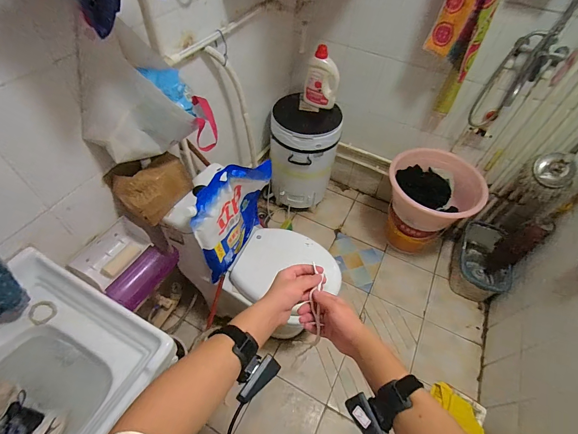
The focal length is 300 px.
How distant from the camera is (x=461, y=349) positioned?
1.44m

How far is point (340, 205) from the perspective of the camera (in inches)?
77.18

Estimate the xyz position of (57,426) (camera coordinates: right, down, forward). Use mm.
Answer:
(-470, 426, 619)

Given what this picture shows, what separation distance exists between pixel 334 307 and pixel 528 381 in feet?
3.73

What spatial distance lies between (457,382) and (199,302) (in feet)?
4.11

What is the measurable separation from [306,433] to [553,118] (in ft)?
5.18

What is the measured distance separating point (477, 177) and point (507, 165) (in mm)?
177

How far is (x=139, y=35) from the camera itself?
83.0 cm

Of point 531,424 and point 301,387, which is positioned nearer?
point 531,424

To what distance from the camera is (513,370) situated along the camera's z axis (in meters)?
1.23

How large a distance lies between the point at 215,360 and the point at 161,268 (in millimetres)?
682

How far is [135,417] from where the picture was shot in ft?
1.07

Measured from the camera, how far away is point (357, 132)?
5.817 ft

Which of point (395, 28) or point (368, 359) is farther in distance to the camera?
point (395, 28)

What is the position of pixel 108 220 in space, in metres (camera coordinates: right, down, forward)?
(-0.574, 0.012, 0.966)

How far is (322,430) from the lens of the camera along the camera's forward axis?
1231mm

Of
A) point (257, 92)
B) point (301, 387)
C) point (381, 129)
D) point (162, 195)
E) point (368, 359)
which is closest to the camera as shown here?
point (368, 359)

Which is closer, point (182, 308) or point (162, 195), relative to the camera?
point (162, 195)

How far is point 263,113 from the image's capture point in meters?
1.60

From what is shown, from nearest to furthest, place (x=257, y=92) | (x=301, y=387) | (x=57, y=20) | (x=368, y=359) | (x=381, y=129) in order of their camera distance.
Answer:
(x=368, y=359) < (x=57, y=20) < (x=301, y=387) < (x=257, y=92) < (x=381, y=129)

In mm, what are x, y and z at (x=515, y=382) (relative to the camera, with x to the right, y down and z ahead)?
(894, 652, 1201)

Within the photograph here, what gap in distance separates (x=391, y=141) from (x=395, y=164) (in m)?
0.26

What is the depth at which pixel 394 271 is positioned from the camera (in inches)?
66.49
